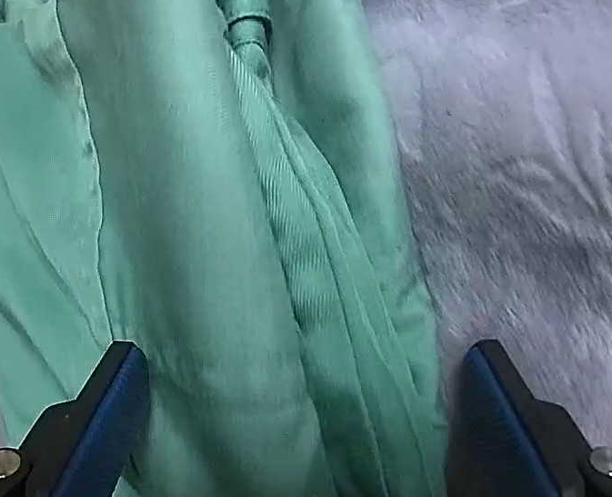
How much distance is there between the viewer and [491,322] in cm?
11.2

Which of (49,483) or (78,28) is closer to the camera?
(49,483)

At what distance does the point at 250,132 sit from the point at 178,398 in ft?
0.183

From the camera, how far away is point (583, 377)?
3.69 inches

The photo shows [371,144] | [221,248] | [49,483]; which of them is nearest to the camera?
[49,483]

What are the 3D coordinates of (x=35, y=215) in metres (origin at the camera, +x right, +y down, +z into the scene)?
(-0.093, -0.010, 0.176)

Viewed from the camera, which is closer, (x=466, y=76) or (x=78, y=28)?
(x=466, y=76)

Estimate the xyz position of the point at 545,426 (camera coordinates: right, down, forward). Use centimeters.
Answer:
(3.9, 3.0, 8.2)

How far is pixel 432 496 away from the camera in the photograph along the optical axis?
113mm

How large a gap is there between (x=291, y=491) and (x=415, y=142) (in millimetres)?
77

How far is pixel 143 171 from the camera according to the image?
10.5cm

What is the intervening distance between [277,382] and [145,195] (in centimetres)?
4.4

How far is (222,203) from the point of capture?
9.8cm

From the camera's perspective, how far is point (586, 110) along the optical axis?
87mm

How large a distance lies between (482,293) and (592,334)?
0.027 meters

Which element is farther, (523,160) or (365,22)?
(365,22)

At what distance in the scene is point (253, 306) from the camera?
0.323 ft

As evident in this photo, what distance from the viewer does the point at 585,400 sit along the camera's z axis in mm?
93

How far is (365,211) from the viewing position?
119mm

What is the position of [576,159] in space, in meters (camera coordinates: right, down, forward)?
(0.048, -0.015, 0.090)

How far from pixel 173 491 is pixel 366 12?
0.388ft

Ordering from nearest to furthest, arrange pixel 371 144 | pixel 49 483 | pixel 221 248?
pixel 49 483
pixel 221 248
pixel 371 144

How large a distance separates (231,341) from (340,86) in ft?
0.199
